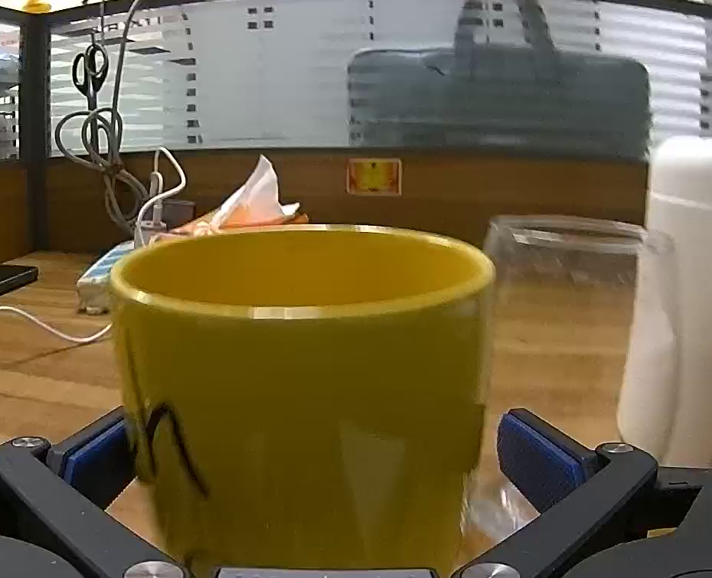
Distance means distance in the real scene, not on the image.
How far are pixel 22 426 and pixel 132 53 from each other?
587mm

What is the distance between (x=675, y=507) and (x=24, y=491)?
10.1 cm

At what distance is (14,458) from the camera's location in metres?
0.077

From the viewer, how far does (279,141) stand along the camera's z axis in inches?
28.05

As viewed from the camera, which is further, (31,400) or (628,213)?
(628,213)

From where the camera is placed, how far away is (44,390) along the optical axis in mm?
309

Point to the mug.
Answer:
(302,392)

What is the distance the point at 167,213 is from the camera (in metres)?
0.585

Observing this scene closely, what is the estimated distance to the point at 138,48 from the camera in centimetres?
68.6

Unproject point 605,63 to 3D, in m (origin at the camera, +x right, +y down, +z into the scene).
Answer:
(0.313, -0.277, 0.630)

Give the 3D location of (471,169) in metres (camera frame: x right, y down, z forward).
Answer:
(0.140, -0.144, 0.679)

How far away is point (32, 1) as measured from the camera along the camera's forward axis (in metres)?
0.625

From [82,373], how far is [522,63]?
59.4 cm

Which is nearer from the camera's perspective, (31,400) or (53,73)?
(31,400)

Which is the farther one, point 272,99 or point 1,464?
point 272,99

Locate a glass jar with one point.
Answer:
[569, 323]

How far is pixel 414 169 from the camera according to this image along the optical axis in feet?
2.269

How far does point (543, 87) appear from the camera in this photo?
654mm

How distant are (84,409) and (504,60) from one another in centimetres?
60.3
